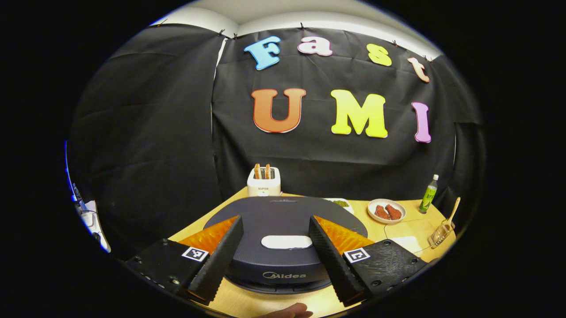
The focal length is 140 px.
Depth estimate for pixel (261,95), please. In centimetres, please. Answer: ~77.1 centimetres
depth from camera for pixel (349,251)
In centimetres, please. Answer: ~6.5 centimetres
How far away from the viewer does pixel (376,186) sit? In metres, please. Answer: ~0.733 metres
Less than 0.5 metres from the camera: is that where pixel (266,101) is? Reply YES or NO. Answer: NO
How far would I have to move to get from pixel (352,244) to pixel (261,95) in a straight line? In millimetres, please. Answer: ~883 millimetres
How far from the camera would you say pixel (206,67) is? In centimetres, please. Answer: ~64.5 centimetres
